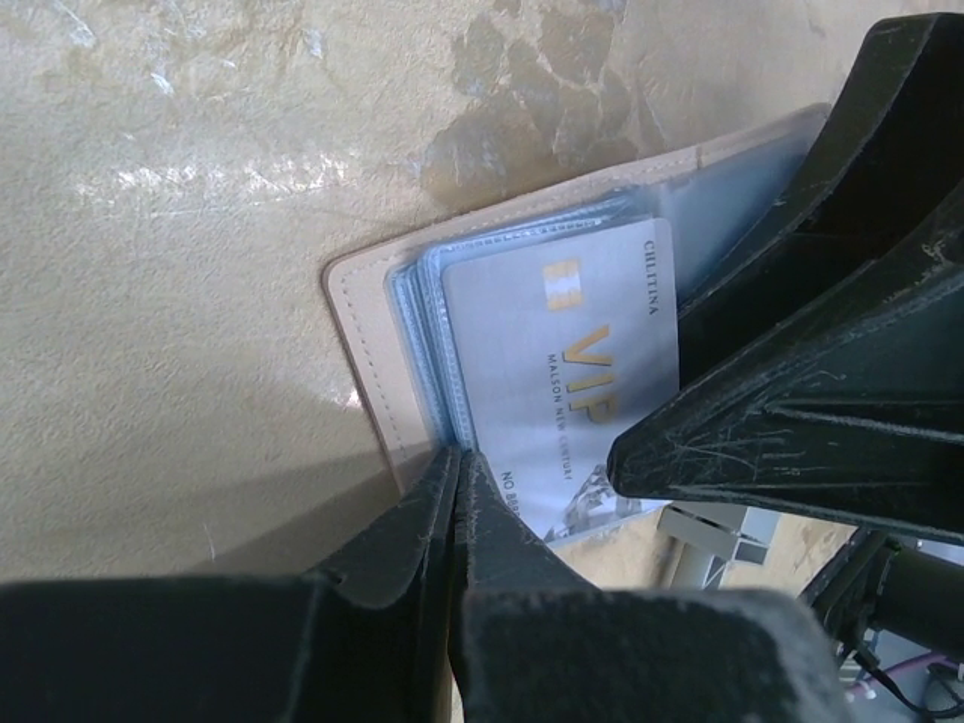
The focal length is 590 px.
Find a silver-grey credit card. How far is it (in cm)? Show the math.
Pixel: (564, 324)
Edges: (470, 406), (676, 360)
Span in pixels = sqrt((676 - 470)**2 + (406 - 360)**2) = 211 px
True span ~ 5.3 cm
Depth = focal length * true span / span in pixels = 590 * 5.3 / 211 = 14.8 cm
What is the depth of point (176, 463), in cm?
11.1
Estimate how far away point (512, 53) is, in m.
0.146
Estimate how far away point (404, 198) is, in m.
0.133
